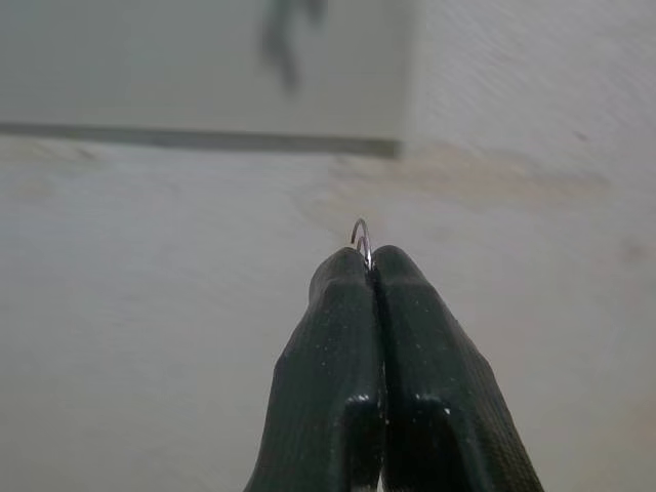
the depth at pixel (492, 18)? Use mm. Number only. 207
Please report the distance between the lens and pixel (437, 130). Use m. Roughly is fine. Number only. 0.23
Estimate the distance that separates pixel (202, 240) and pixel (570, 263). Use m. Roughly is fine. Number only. 0.24
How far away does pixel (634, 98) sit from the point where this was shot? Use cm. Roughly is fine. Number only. 22
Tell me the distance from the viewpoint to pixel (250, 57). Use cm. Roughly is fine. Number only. 22
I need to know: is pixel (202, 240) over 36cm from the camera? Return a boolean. false
